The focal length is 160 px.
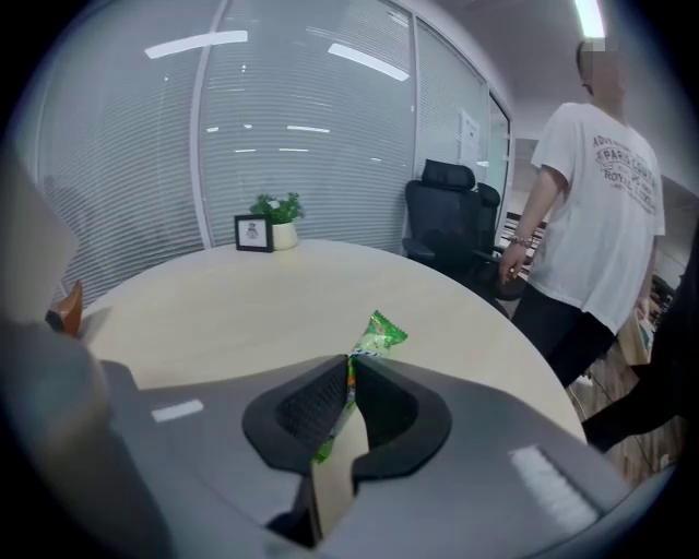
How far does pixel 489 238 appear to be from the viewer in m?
1.123

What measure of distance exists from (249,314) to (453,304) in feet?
1.073

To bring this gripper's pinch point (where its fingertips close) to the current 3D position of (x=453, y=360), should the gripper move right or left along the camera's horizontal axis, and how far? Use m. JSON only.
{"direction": "right", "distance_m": 0.122}

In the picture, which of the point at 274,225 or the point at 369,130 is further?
the point at 369,130

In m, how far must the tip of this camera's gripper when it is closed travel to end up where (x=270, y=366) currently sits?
0.095

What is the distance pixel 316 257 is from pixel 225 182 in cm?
51.1

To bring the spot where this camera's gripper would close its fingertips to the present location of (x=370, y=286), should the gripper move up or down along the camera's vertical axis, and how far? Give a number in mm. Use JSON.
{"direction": "up", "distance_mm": 34}

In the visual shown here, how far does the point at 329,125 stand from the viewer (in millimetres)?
575

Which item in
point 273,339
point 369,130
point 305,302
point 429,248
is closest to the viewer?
point 273,339

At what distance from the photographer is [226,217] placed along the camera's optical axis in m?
0.555

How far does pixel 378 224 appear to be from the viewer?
92.7cm

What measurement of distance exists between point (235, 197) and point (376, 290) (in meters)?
0.662

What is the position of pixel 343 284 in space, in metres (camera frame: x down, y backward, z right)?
(0.015, -0.307, -0.015)

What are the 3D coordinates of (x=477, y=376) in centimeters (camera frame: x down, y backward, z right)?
(10.7, -13.4, 13.5)

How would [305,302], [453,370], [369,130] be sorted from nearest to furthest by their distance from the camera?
1. [453,370]
2. [305,302]
3. [369,130]

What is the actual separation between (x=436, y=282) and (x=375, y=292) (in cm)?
14.2

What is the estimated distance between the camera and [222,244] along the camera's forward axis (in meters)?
0.585

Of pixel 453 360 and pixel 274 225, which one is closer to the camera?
pixel 453 360

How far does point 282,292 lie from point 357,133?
81.7 centimetres

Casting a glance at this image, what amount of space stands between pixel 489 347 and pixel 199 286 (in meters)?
0.515

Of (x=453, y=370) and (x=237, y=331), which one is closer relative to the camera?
(x=453, y=370)

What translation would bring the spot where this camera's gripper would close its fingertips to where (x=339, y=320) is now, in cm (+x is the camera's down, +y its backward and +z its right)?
(0.7, -11.2, -0.9)

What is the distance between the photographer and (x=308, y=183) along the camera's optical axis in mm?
658

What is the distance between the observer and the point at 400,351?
0.173 metres

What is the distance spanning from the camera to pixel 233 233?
1.945ft

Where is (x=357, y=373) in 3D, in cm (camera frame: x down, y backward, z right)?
(6.2, -9.6, 0.4)

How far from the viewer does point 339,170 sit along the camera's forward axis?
693 millimetres
